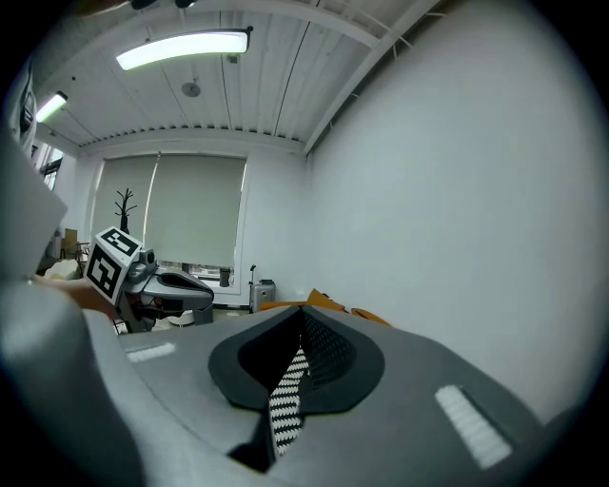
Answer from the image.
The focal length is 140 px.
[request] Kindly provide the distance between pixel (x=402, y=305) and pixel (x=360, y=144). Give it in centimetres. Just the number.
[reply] 133
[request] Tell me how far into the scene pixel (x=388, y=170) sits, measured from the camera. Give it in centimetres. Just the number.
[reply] 84
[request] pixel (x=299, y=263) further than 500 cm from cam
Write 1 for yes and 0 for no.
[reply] 0
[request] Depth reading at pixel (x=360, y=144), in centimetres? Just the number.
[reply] 113
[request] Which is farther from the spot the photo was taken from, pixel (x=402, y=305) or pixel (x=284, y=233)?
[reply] pixel (x=284, y=233)
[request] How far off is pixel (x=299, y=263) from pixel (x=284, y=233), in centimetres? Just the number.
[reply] 57
